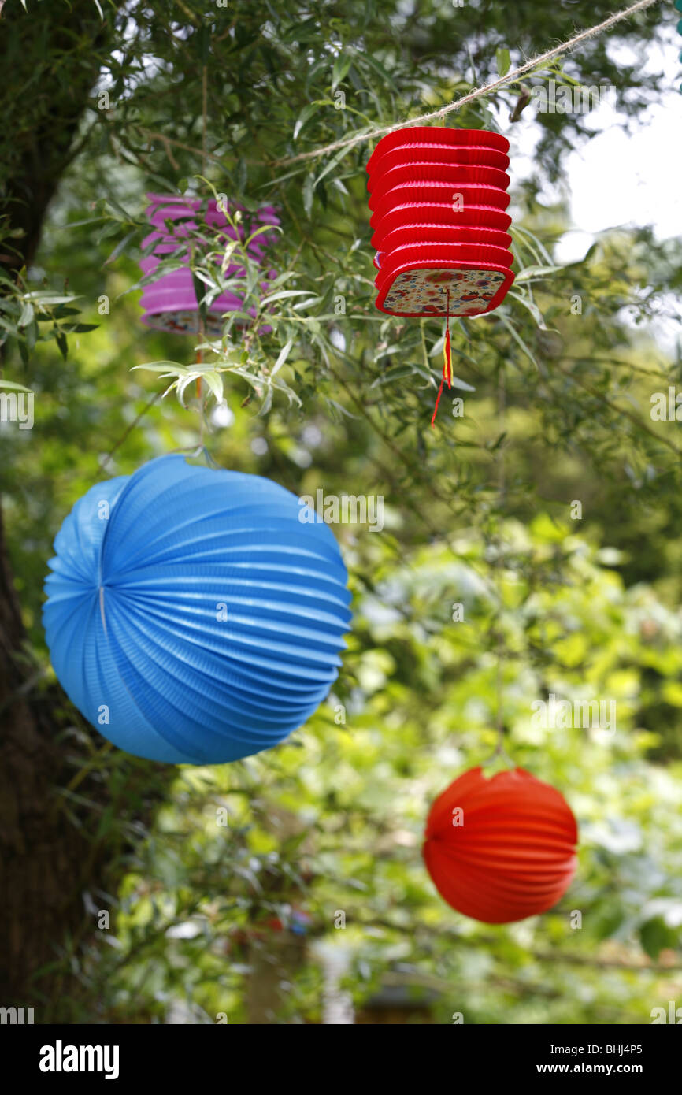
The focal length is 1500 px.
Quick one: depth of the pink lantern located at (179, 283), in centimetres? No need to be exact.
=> roughly 131 cm
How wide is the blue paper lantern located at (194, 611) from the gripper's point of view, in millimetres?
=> roughly 243 mm
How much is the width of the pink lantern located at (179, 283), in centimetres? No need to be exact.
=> roughly 12 cm
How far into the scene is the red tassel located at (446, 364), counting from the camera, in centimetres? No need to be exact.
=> roughly 112 cm
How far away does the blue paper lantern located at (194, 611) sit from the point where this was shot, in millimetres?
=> roughly 1133 mm
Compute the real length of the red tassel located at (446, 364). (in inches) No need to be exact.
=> roughly 4 in
